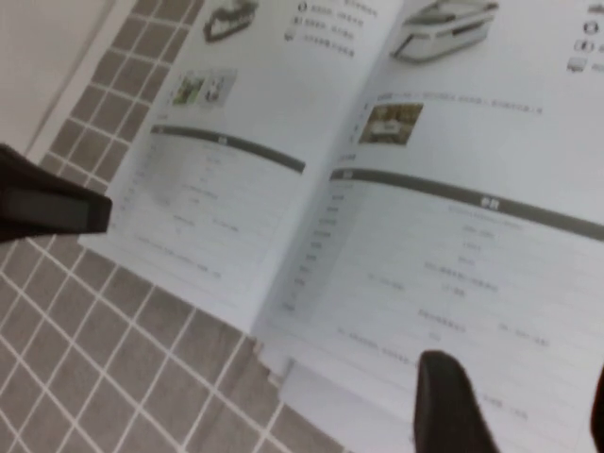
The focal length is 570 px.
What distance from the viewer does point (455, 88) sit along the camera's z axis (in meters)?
0.327

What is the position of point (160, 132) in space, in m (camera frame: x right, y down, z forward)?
(-0.114, -0.088, 0.471)

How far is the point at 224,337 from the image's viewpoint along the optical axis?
371 millimetres

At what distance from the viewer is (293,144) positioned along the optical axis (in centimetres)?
37.9

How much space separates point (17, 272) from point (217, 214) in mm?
244

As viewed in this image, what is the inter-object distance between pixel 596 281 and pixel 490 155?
0.083m

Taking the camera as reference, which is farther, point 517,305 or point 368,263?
point 368,263

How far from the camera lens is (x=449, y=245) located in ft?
0.955

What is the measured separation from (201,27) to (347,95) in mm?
184

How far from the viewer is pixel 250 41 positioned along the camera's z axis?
0.429m

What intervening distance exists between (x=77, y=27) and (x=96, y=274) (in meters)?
0.317

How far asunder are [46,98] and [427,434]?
2.055 feet

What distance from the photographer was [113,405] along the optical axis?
401 millimetres

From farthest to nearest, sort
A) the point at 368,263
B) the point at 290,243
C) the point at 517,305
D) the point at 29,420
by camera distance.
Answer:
the point at 29,420 > the point at 290,243 > the point at 368,263 > the point at 517,305

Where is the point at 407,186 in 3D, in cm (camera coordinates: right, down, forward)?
(5.9, -2.9, 31.7)

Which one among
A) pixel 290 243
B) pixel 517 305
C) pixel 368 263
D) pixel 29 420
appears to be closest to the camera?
pixel 517 305

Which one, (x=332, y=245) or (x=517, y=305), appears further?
(x=332, y=245)

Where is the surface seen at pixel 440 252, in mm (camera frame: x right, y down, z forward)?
(71, 7, 293)

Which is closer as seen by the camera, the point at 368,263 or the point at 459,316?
the point at 459,316

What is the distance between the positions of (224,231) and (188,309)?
6.2 cm

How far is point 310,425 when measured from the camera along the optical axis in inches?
12.49

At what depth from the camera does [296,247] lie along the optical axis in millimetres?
360

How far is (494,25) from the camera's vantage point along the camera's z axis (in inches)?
12.96
